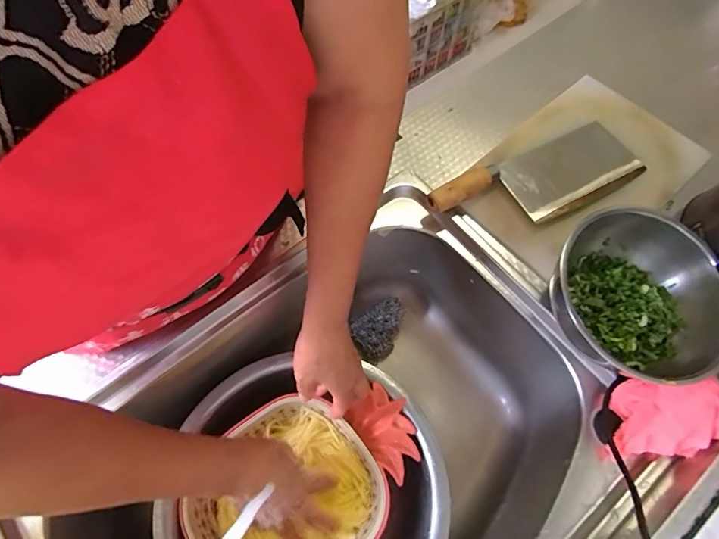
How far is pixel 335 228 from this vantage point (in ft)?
1.25

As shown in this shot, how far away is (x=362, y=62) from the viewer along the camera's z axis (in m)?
0.29

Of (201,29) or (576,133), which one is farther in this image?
(576,133)

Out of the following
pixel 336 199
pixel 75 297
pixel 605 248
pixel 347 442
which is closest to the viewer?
pixel 75 297

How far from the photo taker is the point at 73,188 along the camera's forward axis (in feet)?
0.59

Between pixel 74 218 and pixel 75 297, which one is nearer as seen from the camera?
pixel 74 218

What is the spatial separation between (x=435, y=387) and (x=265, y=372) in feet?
0.82

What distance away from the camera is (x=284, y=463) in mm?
458

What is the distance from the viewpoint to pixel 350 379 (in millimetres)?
470

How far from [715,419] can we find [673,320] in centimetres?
10.2

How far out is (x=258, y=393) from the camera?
725 millimetres

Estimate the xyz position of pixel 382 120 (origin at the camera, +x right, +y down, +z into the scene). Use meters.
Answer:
(0.017, -0.108, 0.324)

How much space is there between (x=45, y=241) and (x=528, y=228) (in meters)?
0.47

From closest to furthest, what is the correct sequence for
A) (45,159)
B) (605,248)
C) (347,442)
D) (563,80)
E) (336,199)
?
1. (45,159)
2. (336,199)
3. (605,248)
4. (347,442)
5. (563,80)

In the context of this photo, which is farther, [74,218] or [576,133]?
[576,133]

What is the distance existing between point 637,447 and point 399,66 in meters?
0.40

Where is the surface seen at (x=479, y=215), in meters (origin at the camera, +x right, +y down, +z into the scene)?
(0.146, -0.065, 0.539)

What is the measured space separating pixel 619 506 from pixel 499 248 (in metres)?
0.28

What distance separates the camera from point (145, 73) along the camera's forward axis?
0.17 meters

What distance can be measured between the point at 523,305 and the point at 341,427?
0.26 meters

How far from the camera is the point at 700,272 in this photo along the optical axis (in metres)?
0.45

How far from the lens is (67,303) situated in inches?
8.41

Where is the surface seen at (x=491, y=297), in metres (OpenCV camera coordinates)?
(0.157, 0.033, 0.529)
